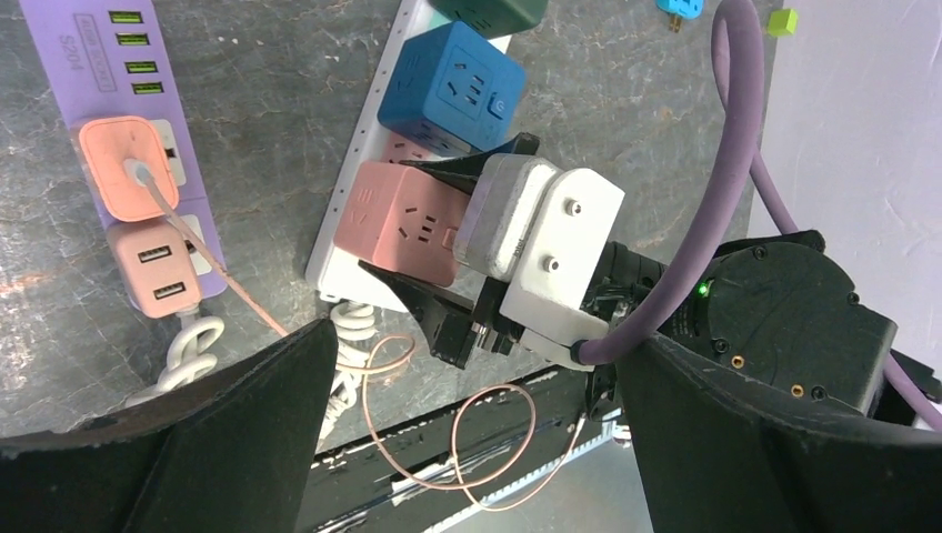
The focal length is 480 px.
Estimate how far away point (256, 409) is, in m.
0.094
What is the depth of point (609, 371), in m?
0.568
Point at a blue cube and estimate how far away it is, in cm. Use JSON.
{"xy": [456, 82], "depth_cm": 27.0}
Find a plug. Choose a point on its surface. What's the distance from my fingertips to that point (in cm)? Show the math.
Where the fingertips would meet: pixel (472, 328), depth ≈ 14.9 cm
Plug: pixel (148, 247), depth ≈ 20.9 cm
Forward = object depth - fingertip depth = 20.9 - 14.9 = 6.0 cm
Right of the fingertips ≈ -14.3 cm
Down from the fingertips ≈ -2.8 cm
Total distance = √(forward² + right² + down²) = √(6.0² + (-14.3)² + (-2.8)²) = 15.8 cm
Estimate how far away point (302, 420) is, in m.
0.120
